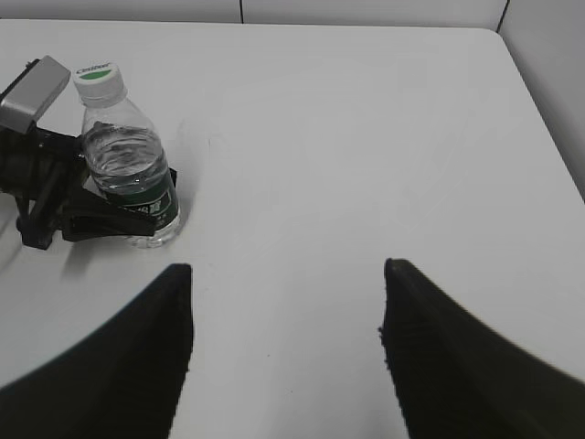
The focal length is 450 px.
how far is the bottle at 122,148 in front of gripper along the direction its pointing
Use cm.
22.6
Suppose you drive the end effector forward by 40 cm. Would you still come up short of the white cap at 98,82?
Nope
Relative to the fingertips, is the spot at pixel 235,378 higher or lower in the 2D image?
Lower
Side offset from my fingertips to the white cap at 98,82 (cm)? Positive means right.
-12.3
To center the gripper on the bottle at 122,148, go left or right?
left
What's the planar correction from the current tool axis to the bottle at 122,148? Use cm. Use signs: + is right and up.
(-12.0, -2.9)
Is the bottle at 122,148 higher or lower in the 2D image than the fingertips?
Higher
